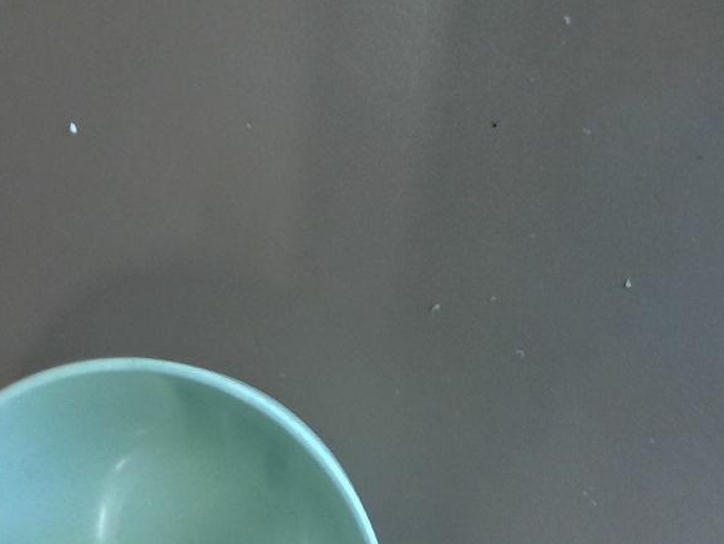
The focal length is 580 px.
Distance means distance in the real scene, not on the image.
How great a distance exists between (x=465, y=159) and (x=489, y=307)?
5.2 cm

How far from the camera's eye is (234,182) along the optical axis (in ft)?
0.669

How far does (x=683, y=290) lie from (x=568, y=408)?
0.184 feet

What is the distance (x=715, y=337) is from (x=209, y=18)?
0.207 metres

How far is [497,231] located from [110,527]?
16.7 centimetres

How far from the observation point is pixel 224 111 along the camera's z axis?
20.5 centimetres

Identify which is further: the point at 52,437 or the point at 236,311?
the point at 236,311

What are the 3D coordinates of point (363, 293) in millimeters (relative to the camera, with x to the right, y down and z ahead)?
(0, 8, 201)

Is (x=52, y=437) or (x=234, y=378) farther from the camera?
(x=234, y=378)

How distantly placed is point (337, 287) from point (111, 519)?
110 mm

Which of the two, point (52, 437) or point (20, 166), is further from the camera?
point (20, 166)

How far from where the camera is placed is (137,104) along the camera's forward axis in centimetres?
20.6

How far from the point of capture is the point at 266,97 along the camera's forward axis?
0.669 ft

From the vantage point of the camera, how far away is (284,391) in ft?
0.661

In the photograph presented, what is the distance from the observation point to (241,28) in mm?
205

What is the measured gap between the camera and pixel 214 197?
20.4cm

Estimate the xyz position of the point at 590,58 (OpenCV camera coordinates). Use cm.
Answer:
(7.9, -7.4, 19.8)

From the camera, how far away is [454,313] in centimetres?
19.9

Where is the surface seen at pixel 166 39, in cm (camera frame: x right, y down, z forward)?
(-7.0, -8.3, 20.6)

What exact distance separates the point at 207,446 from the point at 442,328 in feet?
0.293

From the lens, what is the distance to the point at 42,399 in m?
0.163
